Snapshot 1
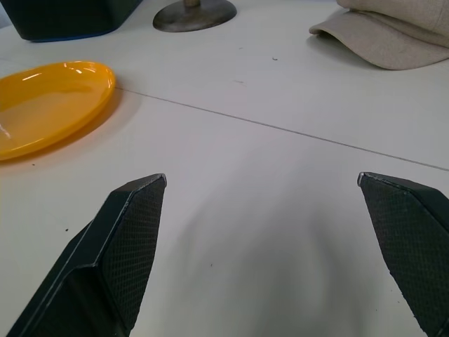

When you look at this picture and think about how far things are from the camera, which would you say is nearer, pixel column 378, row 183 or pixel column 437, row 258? Pixel column 437, row 258
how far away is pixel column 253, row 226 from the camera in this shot 180 mm
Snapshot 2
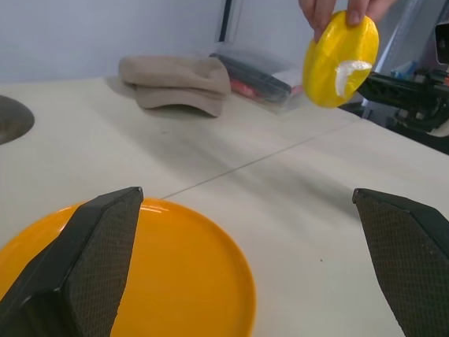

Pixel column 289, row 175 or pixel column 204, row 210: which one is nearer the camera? Pixel column 204, row 210
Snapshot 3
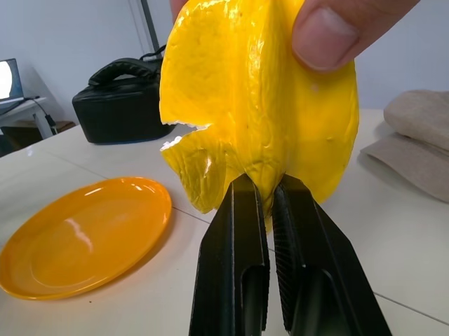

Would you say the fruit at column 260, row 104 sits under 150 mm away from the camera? Yes
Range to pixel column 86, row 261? 297 mm
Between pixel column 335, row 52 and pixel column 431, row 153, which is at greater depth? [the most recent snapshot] Pixel column 431, row 153
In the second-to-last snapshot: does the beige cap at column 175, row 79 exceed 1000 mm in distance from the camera No
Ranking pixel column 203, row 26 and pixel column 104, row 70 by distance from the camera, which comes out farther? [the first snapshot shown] Pixel column 203, row 26
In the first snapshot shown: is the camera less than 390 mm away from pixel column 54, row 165 Yes
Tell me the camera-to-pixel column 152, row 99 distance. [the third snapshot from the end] 326 mm
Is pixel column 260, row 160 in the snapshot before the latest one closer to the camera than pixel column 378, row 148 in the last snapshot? No
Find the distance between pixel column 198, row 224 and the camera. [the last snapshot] 322 mm
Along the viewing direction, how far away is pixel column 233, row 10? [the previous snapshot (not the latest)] 1095 mm
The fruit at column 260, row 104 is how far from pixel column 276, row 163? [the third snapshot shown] 18 mm
